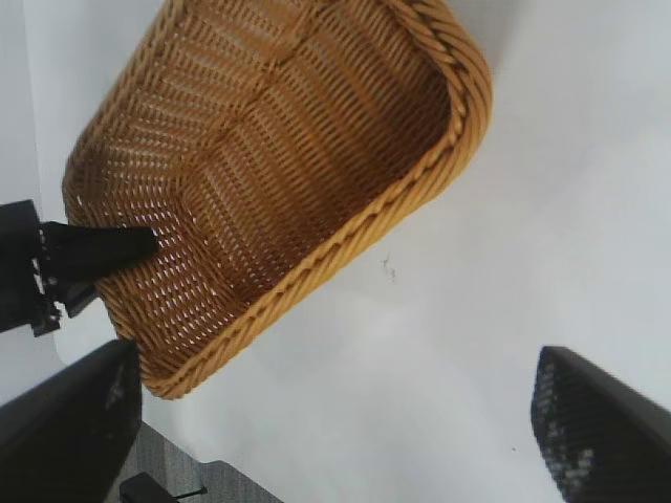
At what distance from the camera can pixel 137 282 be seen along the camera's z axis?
1.282 feet

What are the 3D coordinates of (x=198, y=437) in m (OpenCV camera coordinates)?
(-0.155, 0.207, 0.565)

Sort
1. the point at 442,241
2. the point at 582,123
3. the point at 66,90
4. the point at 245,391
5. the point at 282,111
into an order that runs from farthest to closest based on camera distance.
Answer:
the point at 66,90, the point at 245,391, the point at 282,111, the point at 442,241, the point at 582,123

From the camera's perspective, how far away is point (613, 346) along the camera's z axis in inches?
10.55

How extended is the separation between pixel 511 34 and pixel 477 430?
23.0cm

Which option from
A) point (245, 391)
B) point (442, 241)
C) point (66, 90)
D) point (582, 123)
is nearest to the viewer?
point (582, 123)

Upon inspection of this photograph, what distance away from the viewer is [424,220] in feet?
1.07

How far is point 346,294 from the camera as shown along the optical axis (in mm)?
379

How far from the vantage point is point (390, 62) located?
0.33 metres

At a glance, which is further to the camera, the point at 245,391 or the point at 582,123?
the point at 245,391

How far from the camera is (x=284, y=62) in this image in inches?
14.96

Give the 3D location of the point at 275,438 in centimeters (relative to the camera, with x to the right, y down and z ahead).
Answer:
(-6.1, 17.4, 47.3)

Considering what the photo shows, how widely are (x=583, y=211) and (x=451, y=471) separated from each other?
189 mm

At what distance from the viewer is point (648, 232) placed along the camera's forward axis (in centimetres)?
25.1

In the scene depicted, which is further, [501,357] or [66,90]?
[66,90]

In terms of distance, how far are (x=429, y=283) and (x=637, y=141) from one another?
137 mm

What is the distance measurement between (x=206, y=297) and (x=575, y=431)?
1.122 ft

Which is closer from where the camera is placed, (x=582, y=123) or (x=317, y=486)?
(x=582, y=123)

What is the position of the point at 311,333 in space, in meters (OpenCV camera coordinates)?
(-0.025, 0.071, 0.410)

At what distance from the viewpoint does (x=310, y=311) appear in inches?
16.01

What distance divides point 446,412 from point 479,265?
10.2 cm

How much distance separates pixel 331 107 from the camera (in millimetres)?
361

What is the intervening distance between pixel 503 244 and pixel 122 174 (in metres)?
0.29
